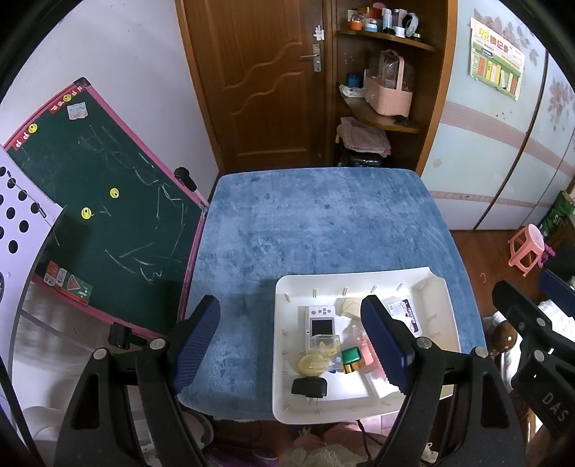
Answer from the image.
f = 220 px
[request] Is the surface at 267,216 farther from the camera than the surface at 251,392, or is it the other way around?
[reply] surface at 267,216
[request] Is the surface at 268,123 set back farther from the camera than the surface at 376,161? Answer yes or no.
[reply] yes
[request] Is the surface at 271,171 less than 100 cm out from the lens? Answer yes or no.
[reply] yes
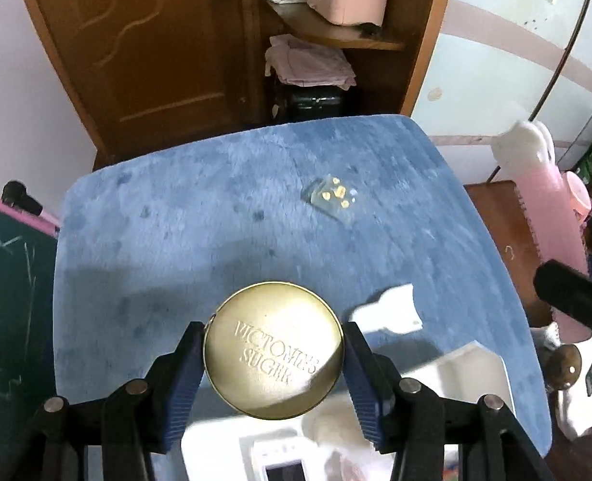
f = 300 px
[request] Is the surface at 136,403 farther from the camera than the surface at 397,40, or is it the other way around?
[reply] surface at 397,40
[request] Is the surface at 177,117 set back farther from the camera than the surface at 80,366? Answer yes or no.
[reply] yes
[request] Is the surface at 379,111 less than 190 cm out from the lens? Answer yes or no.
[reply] yes
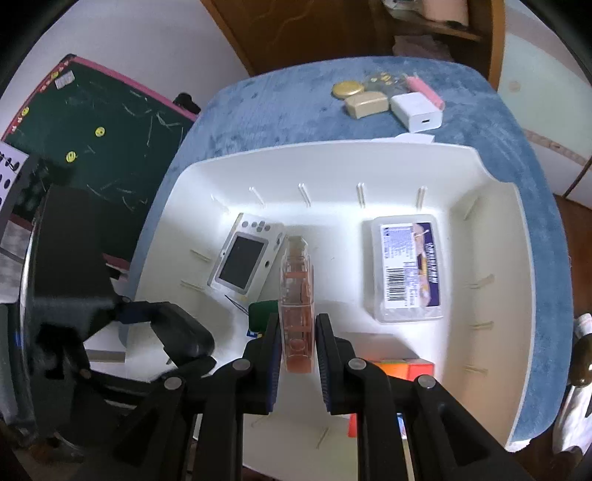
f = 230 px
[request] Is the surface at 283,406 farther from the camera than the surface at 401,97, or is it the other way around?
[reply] surface at 401,97
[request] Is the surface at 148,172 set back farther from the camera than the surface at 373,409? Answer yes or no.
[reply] yes
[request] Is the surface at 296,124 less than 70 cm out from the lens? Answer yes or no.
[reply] yes
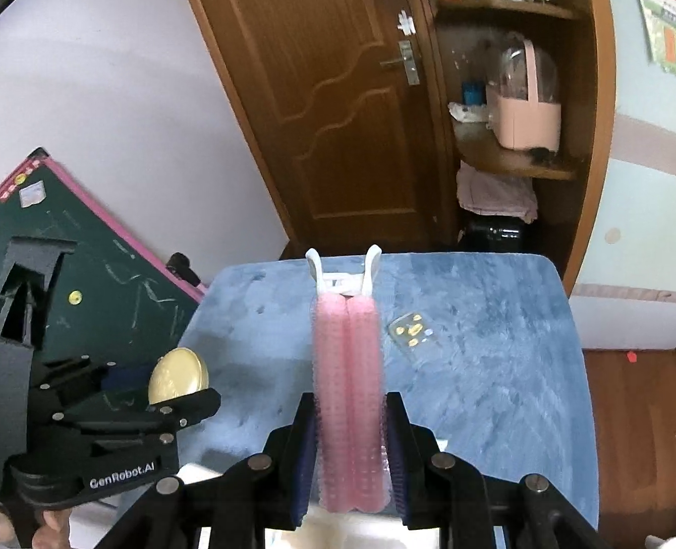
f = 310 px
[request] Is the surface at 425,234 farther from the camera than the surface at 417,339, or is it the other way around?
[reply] surface at 425,234
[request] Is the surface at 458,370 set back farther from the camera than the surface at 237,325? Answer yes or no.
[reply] no
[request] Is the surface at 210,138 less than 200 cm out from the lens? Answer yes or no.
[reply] yes
